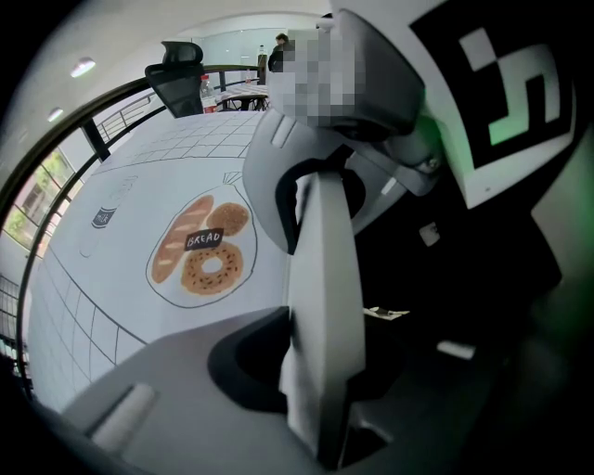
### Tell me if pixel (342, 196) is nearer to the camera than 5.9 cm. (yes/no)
no

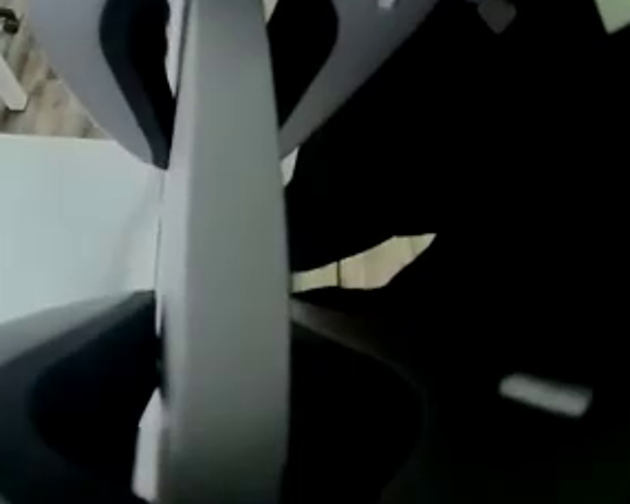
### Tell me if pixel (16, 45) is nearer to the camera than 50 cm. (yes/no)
no

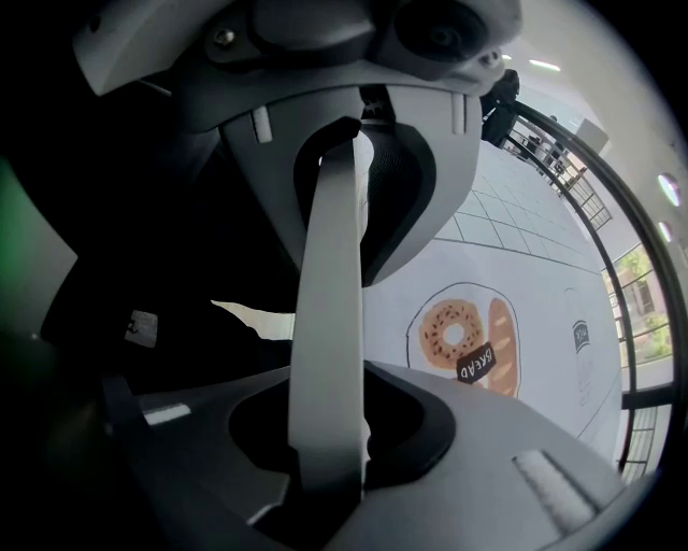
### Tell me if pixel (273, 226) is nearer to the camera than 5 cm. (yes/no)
no

